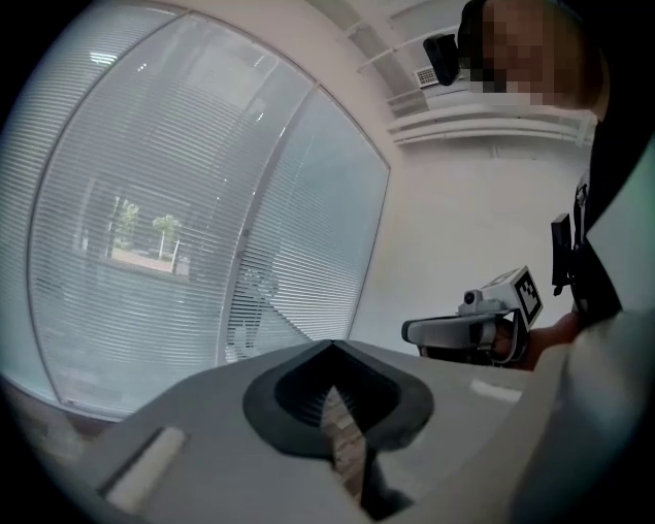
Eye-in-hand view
So which is further, the surface at (374, 184) or the surface at (239, 296)?
Options: the surface at (374, 184) | the surface at (239, 296)

the surface at (374, 184)

Which is more close to camera, the surface at (395, 167) or the surface at (372, 186)?
Options: the surface at (372, 186) | the surface at (395, 167)

the surface at (372, 186)

Does the surface at (373, 237) fall at a range of less than 3 feet from the camera?
Options: Yes | No

No

Depth ordering question: the surface at (209, 142) in front of the surface at (385, 294) relative to the camera?
Options: Yes | No

Yes

